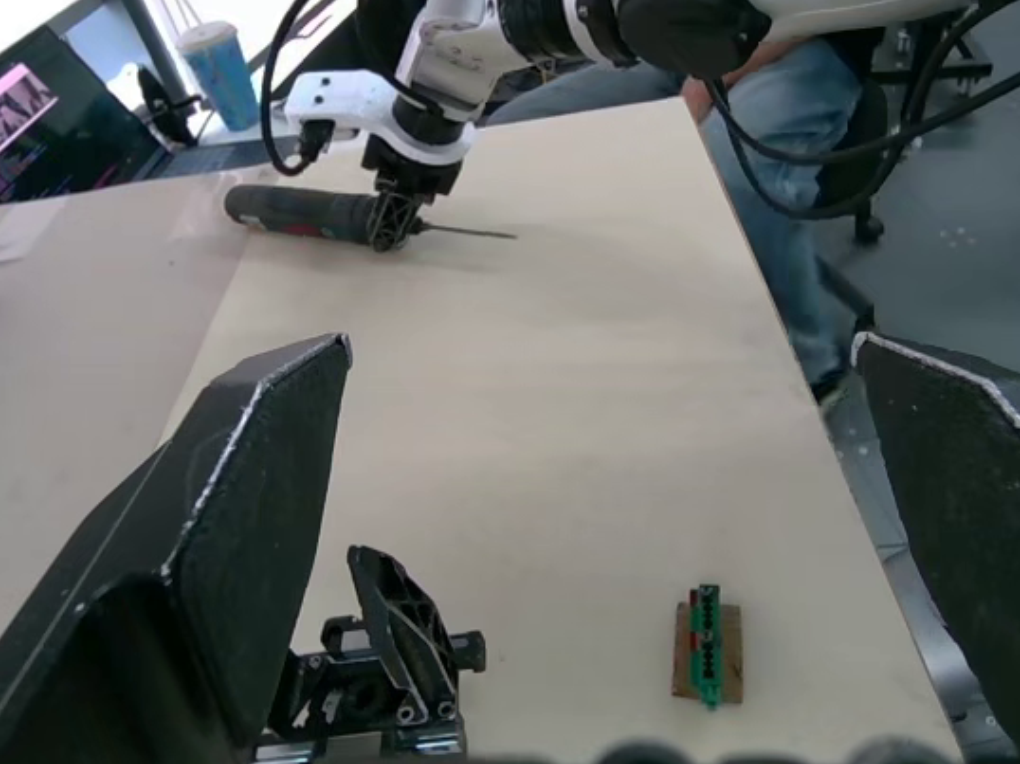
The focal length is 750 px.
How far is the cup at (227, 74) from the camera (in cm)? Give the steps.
Physical size ≈ 7.2 cm
Endpoints: (202, 87), (246, 65)
Size in pixels = √((246 − 202)² + (87 − 65)²) = 49 px
Depth = focal length × physical size ÷ size in pixels = 750 × 7.2 ÷ 49 = 110.2 cm
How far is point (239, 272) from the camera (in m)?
0.591
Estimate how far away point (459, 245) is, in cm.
56.5
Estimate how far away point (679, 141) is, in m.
0.634
